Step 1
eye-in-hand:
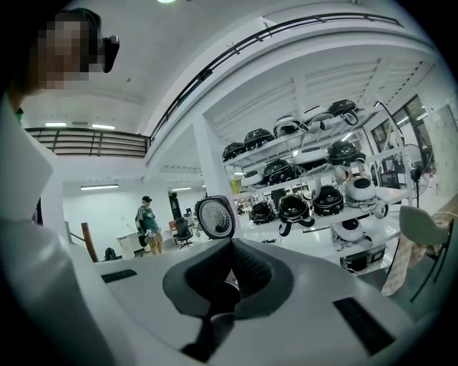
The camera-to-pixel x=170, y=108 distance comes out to 2.19 meters.
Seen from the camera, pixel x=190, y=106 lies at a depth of 1.39 meters.
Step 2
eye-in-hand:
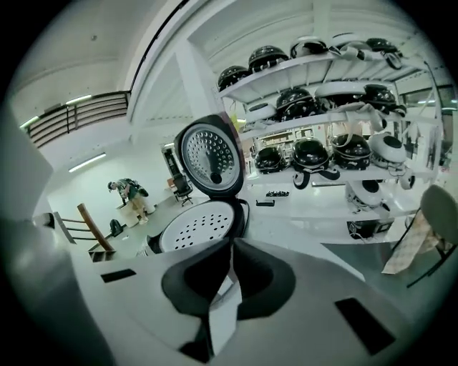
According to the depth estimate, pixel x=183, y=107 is 2.53 meters from the camera.
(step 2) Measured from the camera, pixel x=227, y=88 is 0.73 meters away.
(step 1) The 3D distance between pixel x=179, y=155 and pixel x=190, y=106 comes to 1.77 meters.
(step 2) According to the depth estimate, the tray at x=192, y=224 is 0.32 meters from the camera.
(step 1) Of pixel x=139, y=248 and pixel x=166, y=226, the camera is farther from pixel x=166, y=226.
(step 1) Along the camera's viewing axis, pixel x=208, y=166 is 1.32 meters out.
